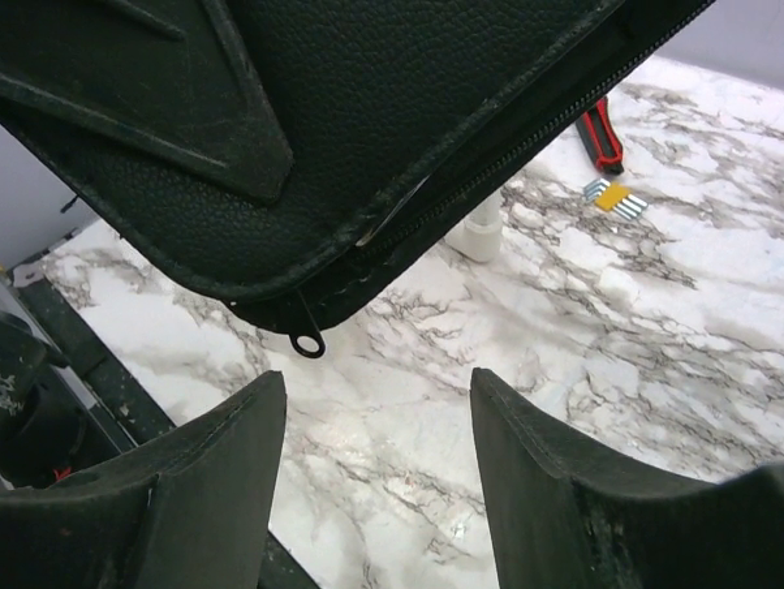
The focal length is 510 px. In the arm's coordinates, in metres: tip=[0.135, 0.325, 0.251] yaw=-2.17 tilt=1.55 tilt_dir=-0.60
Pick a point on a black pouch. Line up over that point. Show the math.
Black pouch: pixel (281, 149)
Spot straight below the gripper: (430, 570)
Offset right in the picture ≈ -0.012 m
Offset up in the picture ≈ 0.021 m
Picture right, in the arm's axes = (cos(yaw), sin(yaw)) = (cos(-2.17), sin(-2.17)) = (-0.564, -0.826)
Picture up, in the arm's axes = (-sin(yaw), cos(yaw)) = (0.826, -0.564)
Move = offset right × picture right + offset up × picture up = -0.012 × (-0.564, -0.826) + 0.021 × (0.826, -0.564) = (0.024, -0.002) m
New position = tip + move = (0.135, 0.325) + (0.024, -0.002) = (0.159, 0.323) m
Distance to move = √(0.024² + (-0.002)²) = 0.024 m
Lined up before moving (within 0.02 m)? 0.024 ≥ 0.02, so no
